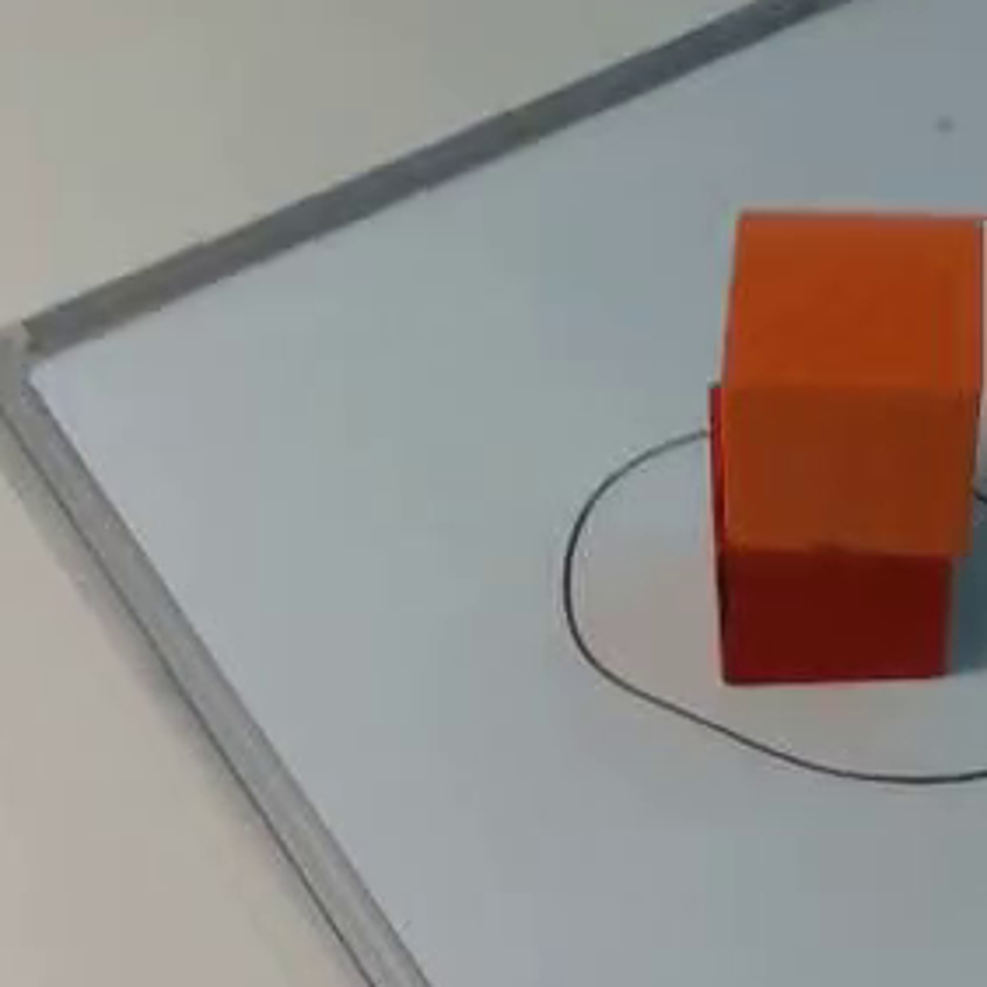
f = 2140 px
Measure the width of the orange cube at (855, 313) from the image. Answer in mm. Reply in plain English.

48 millimeters

Depth to the orange cube at (855, 313), please. Answer in mm. Reply in plain English.

411 millimeters.

